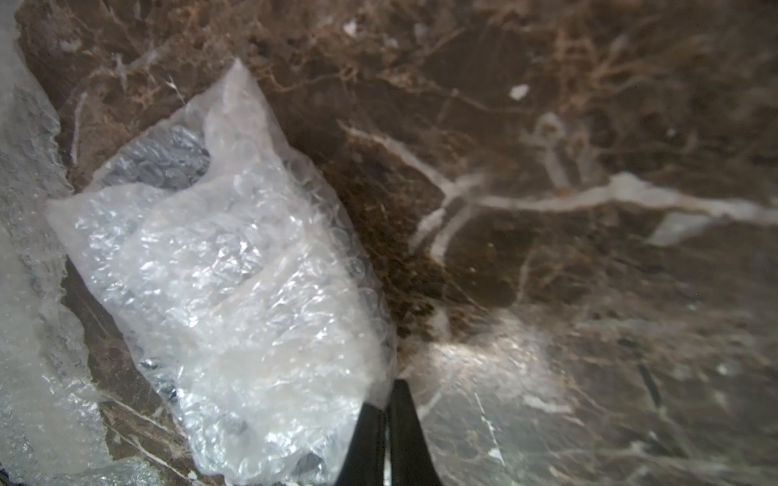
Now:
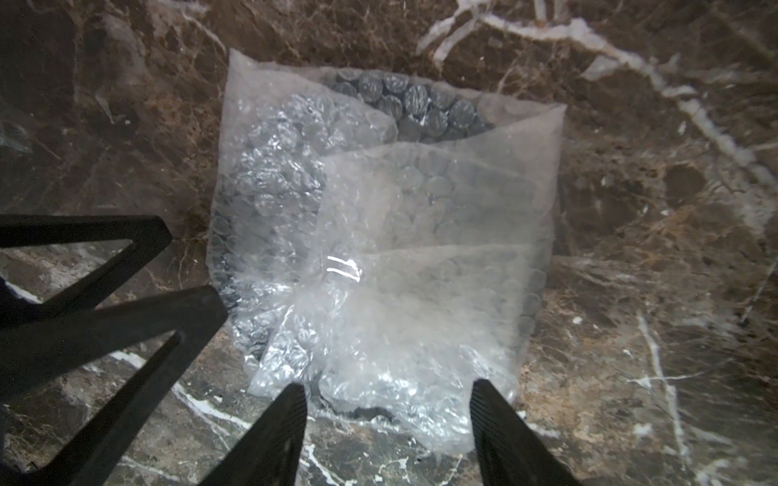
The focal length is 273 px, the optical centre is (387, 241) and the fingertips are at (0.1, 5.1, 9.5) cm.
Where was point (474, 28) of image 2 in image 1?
[472, 215]
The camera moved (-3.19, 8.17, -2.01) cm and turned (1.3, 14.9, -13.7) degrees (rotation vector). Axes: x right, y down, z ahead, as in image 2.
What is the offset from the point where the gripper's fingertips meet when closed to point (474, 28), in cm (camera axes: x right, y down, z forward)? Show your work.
Same point in image 1: (472, 215)
Lens distortion: small
With the camera's turn undone = (472, 215) rotated by (-1.3, -14.9, 13.7) degrees = (402, 234)
Shift in y = 234 - 28 = 206 px
Pixels from centre = 234 - 241 = -7 px
Depth = (focal length * move down - pixels from centre * move ahead) / shift = (273 * 8.17 - (-7) * (-2.01)) / 206 = (2230.41 - 14.07) / 206 = 2216.34 / 206 = 10.8 cm
Right of the camera ≈ 3.5 cm
Down from the camera ≈ -7.8 cm
From the fingertips = (right, down, depth) - fingertips = (3.5, -7.8, 10.8) - (0.1, 5.1, 9.5) = (3.4, -12.9, 1.3) cm
Would the fingertips close on that exact spot? no
